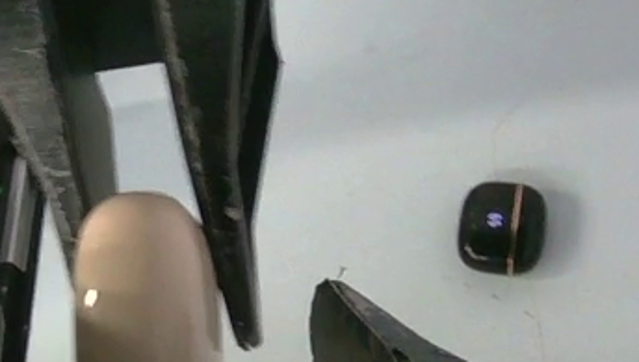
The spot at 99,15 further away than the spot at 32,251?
nope
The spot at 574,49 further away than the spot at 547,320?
yep
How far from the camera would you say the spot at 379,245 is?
49.0 cm, roughly.
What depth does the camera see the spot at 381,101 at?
That's 54.1 cm.
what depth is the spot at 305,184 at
52.0 cm, roughly.
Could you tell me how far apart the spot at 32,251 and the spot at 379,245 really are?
Somewhere around 24.2 cm.
